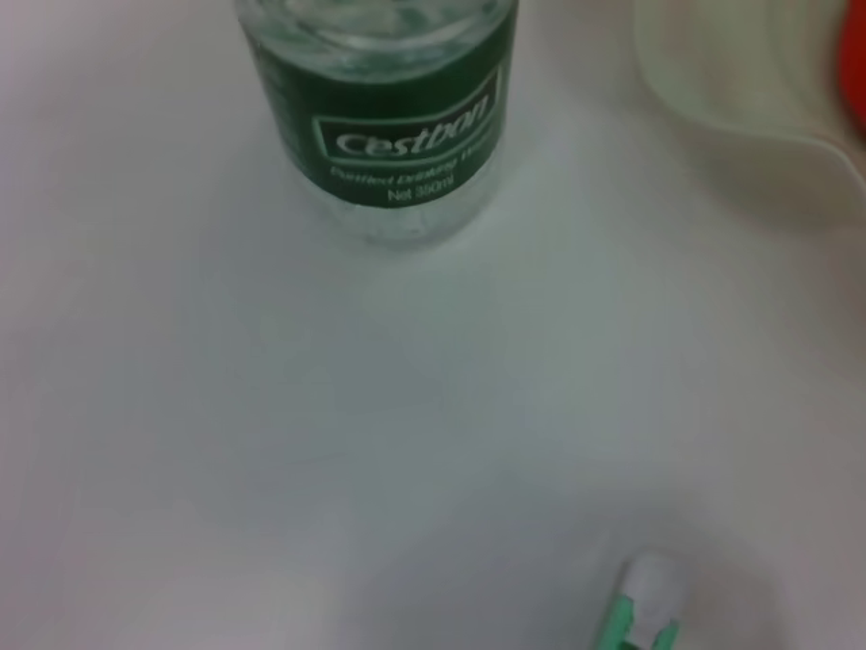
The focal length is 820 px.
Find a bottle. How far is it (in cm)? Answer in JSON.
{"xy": [386, 91], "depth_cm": 15.7}
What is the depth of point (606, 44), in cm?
25.0
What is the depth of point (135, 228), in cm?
23.1
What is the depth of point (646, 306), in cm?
22.3
